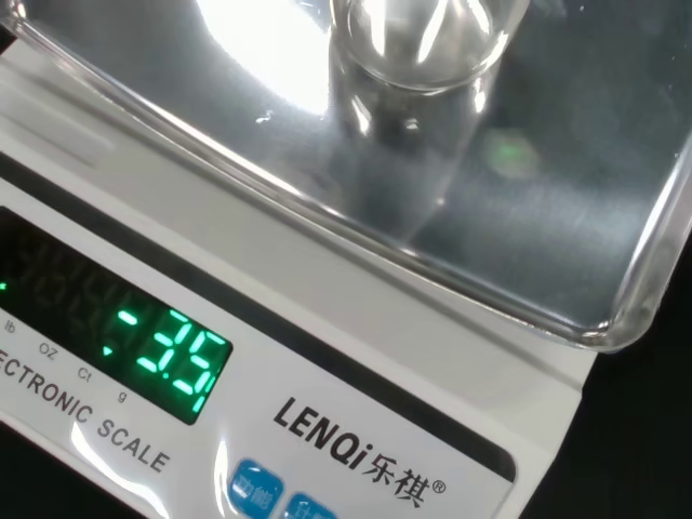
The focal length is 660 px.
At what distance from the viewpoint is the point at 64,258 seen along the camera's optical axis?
182 millimetres

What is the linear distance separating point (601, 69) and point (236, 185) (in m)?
0.103

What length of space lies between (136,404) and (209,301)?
0.035 meters

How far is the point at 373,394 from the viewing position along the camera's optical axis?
0.167m

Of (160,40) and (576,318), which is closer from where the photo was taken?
(576,318)

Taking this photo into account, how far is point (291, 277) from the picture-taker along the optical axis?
17.3 centimetres

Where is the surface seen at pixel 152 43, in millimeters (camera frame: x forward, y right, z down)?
(175, -52, -57)

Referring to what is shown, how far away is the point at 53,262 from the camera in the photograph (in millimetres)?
182

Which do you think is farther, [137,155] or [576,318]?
[137,155]

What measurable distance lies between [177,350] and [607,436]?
0.465ft

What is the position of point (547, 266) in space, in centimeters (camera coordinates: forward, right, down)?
(15.9, 4.8, 0.1)

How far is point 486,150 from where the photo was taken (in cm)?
17.1

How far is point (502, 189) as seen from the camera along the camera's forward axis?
16.7 cm

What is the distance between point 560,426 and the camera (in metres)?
0.162

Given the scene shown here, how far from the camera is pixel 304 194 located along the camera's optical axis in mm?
165

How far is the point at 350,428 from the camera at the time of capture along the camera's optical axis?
0.168m

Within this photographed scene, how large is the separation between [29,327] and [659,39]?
0.190 meters

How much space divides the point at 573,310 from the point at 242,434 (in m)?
0.089

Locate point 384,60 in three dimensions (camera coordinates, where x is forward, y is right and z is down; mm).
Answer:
(177, 9, -54)

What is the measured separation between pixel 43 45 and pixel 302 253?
8.4cm
